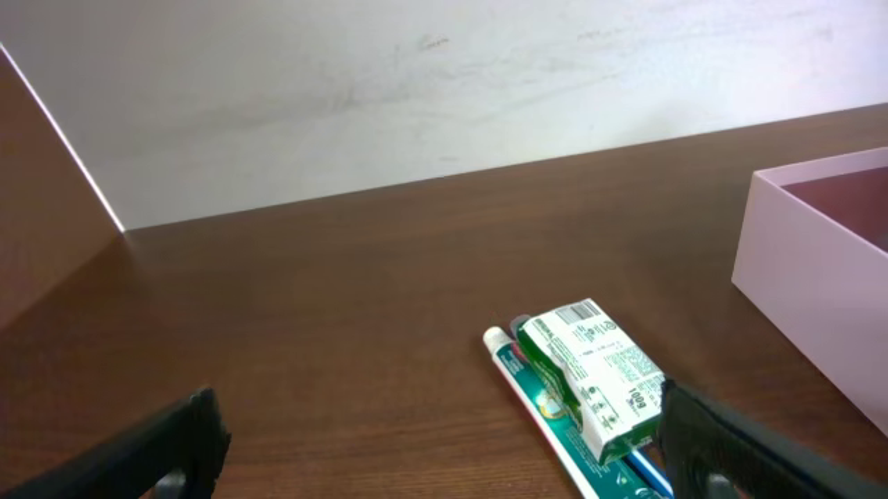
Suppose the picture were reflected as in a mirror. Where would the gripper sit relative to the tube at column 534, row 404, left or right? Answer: Right.
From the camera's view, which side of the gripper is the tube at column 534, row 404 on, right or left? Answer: Right.
